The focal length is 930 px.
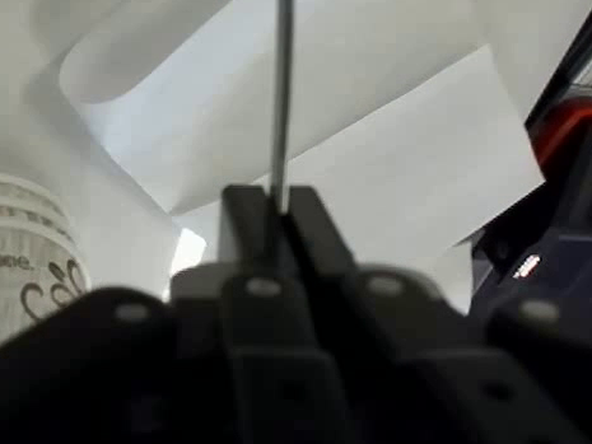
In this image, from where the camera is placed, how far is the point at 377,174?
34.1cm

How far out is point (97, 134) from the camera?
11.04 inches

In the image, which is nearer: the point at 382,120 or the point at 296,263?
the point at 296,263

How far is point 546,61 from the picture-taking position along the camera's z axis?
353mm

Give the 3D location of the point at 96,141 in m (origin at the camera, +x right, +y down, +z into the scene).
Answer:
(-0.065, -0.026, 0.299)

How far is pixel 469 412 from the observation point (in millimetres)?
102

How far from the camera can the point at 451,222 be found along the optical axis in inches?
14.61

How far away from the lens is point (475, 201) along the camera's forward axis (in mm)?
366

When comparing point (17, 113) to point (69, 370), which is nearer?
point (69, 370)

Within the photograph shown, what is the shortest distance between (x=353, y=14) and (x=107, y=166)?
9.4 centimetres

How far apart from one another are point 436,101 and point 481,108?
0.060 ft

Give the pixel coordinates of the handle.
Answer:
(281, 31)

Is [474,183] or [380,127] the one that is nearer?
[380,127]

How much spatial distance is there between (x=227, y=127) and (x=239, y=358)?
20.7cm

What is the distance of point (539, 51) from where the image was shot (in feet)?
1.135

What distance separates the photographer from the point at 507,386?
10.7 centimetres

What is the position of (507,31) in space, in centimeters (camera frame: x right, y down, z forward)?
(6.9, -6.5, 33.2)

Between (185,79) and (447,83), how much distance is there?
0.091m
